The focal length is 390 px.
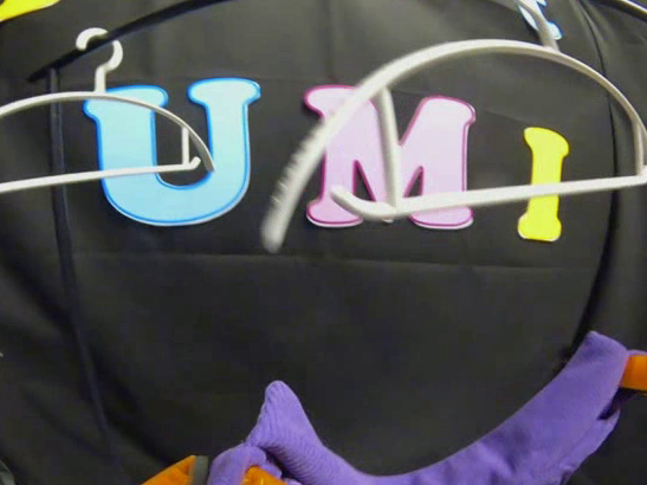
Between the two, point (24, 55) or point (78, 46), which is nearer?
point (78, 46)

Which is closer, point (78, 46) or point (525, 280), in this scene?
point (78, 46)

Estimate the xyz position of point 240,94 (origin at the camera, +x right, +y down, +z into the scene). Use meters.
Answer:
(-0.139, -0.329, 0.671)

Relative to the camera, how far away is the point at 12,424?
641mm

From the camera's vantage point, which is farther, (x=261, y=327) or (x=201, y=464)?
(x=261, y=327)

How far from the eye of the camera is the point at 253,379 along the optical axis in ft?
2.407

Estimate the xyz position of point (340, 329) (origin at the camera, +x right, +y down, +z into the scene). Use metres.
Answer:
(0.038, 0.195, 0.746)

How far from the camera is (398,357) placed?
2.575 feet

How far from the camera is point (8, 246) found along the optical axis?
1.962 feet

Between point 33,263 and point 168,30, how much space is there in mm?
639

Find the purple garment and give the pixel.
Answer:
(472, 478)

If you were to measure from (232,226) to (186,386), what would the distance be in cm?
40.3

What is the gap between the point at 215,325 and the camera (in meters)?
0.698

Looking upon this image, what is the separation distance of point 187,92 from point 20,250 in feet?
1.690

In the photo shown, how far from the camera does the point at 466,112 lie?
0.756 metres

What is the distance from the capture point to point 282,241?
0.691m

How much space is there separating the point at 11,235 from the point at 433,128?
0.931 m

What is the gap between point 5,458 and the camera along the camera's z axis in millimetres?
620
